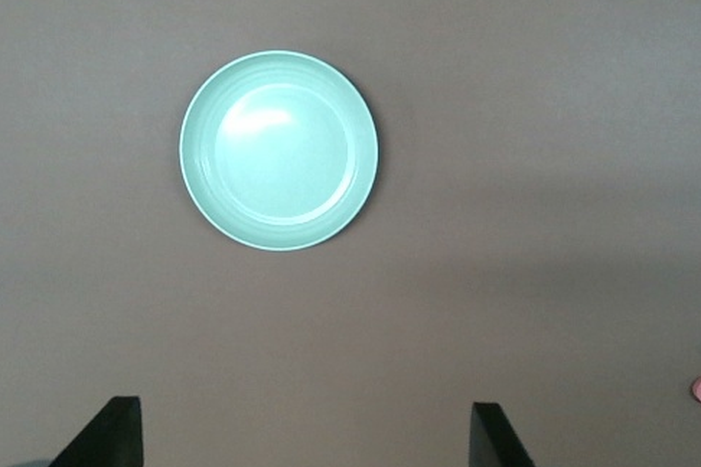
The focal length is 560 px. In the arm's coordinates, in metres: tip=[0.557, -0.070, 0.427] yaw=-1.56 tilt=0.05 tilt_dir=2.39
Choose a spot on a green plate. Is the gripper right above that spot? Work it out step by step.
Green plate: pixel (279, 149)
Where the gripper would land: (346, 226)
Gap right in the image ≈ -0.067 m
Gap up in the image ≈ 0.083 m
Image right, in the arm's axes = (cos(yaw), sin(yaw)) = (cos(-1.56), sin(-1.56)) = (0.011, -1.000)
Image up, in the arm's axes = (-sin(yaw), cos(yaw)) = (1.000, 0.011)
Move = gap right × image right + gap up × image up = -0.067 × (0.011, -1.000) + 0.083 × (1.000, 0.011) = (0.082, 0.068) m
New position = tip + move = (0.557, -0.070) + (0.082, 0.068) = (0.639, -0.002) m
Distance to move = √(0.082² + 0.068²) = 0.107 m
Lined up (within 0.02 m)? 0.107 ≥ 0.02, so no
